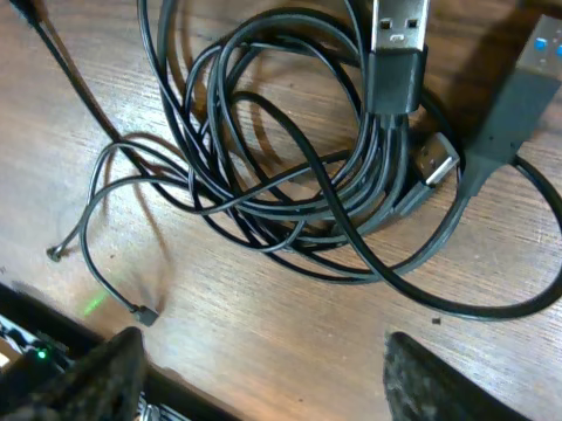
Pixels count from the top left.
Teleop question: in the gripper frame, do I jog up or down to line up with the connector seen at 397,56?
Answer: Up
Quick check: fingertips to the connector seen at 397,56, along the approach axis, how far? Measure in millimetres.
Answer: 34 millimetres
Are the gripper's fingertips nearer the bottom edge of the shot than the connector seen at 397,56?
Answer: Yes
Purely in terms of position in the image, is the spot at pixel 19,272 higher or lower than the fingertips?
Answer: Higher
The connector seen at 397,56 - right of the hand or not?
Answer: Yes
